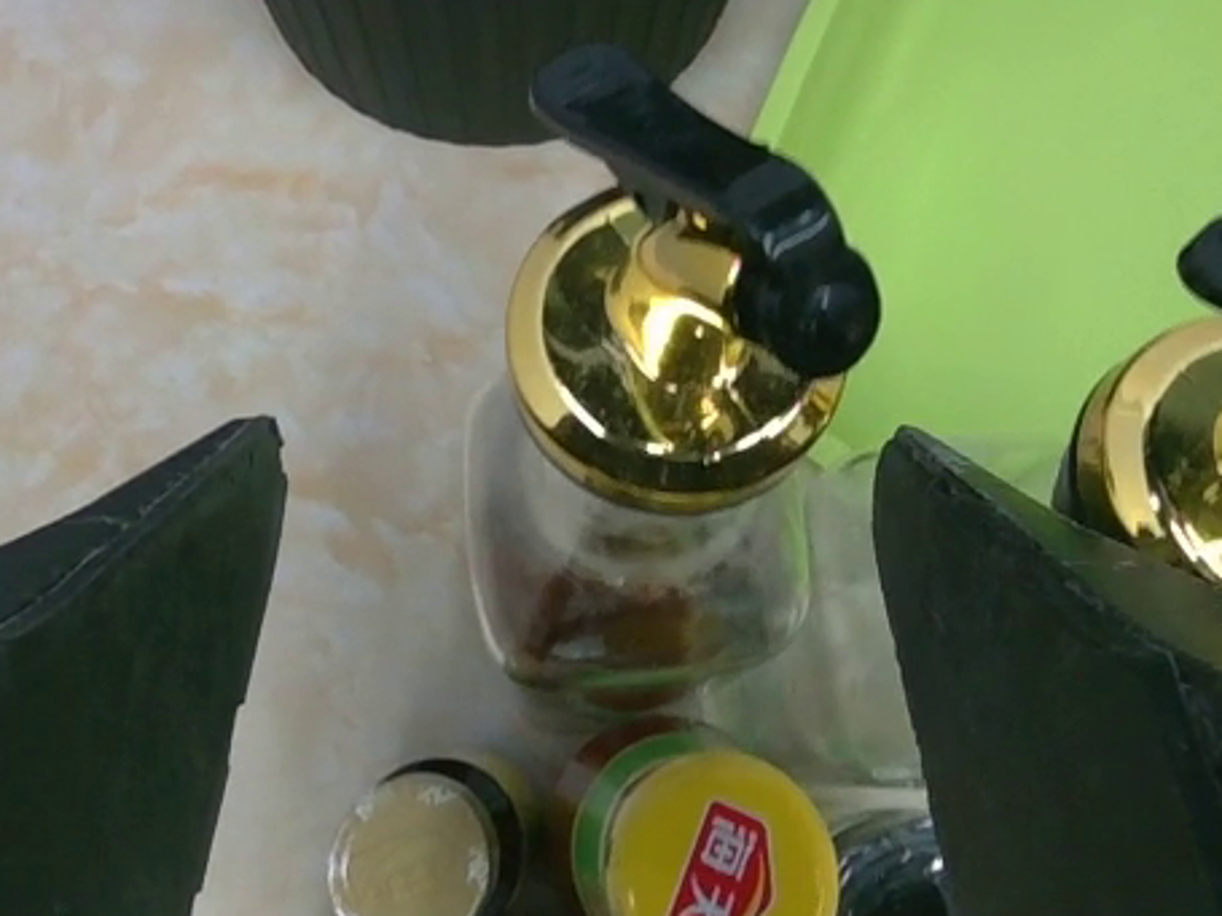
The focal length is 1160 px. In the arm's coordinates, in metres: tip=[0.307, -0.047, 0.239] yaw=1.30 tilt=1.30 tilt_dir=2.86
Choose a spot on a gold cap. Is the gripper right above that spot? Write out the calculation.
Gold cap: pixel (670, 415)
Spot straight below the gripper: (566, 456)
Offset right in the picture: about 0.009 m
Offset up in the picture: about -0.008 m (measured parallel to the ground, though from here the point appears above the landing spot)
Picture right, in the arm's axes = (cos(yaw), sin(yaw)) = (cos(1.30), sin(1.30)) = (0.267, 0.964)
Picture up, in the arm's axes = (-sin(yaw), cos(yaw)) = (-0.964, 0.267)
Move = offset right * picture right + offset up * picture up = 0.009 * (0.267, 0.964) + (-0.008) * (-0.964, 0.267) = (0.010, 0.007) m
Target = tip + move = (0.307, -0.047) + (0.010, 0.007) = (0.317, -0.040) m
Distance to move = sqrt(0.010^2 + 0.007^2) = 0.012 m
Lined up (within 0.02 m)? 0.012 < 0.02, so yes
